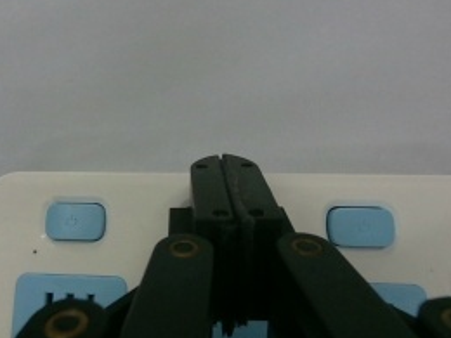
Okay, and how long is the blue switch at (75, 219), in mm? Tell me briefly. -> Roughly 18mm.
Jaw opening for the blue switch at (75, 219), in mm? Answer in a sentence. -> It's about 11mm across.
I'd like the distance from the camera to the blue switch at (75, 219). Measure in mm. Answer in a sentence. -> That's 115mm.
